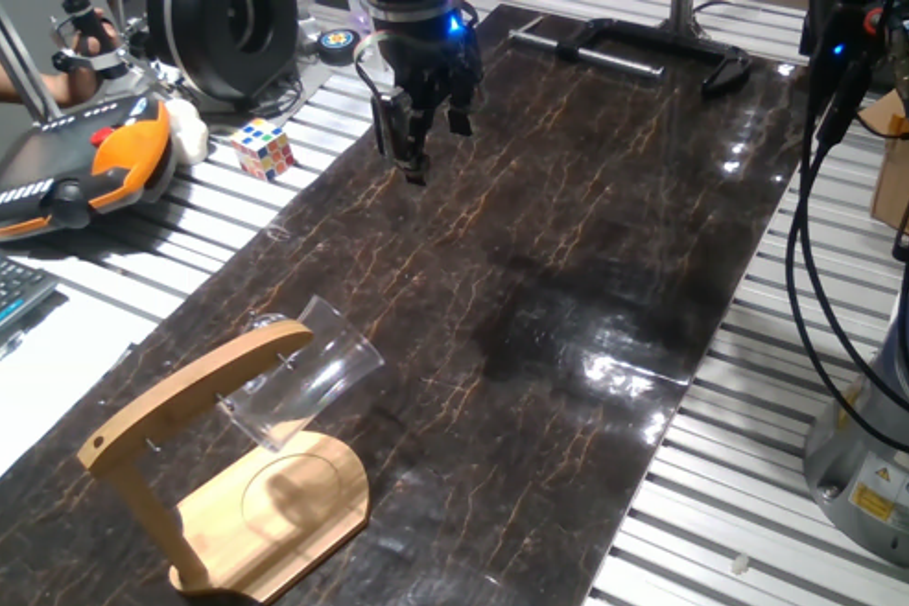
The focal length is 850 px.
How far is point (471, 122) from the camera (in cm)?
84.2
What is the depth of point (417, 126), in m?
0.756
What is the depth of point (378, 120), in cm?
73.1
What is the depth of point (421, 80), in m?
0.738
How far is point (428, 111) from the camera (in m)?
0.754
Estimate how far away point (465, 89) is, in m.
0.800
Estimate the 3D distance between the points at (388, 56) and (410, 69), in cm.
2.2
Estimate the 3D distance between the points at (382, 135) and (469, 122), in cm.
12.3
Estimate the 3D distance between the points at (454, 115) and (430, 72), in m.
0.097
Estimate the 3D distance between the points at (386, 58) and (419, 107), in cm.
5.1
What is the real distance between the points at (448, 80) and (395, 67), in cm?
6.2
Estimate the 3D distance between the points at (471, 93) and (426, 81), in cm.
8.1
